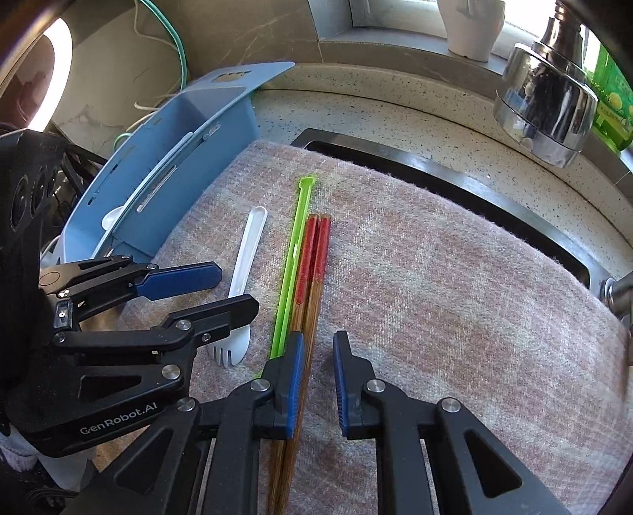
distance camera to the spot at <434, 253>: 13.6 centimeters
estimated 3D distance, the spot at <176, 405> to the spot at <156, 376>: 1.3 centimeters
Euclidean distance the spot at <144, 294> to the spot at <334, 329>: 11.5 centimeters
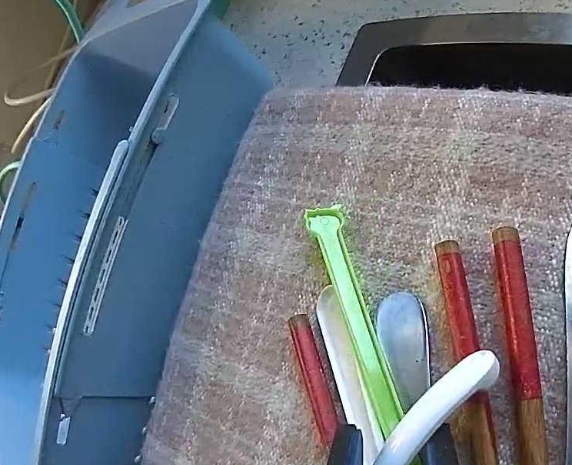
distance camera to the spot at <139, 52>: 28.9 centimeters
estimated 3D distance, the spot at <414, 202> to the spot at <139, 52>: 22.8 centimeters
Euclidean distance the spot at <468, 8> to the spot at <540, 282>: 15.8 centimeters
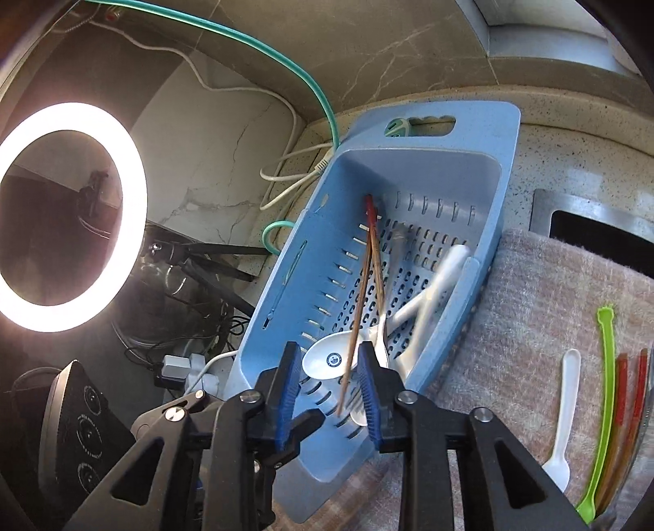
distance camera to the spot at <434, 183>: 20.0 centimeters
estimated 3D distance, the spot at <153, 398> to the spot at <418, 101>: 91.5 centimeters
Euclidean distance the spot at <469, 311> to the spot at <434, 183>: 11.7 centimeters
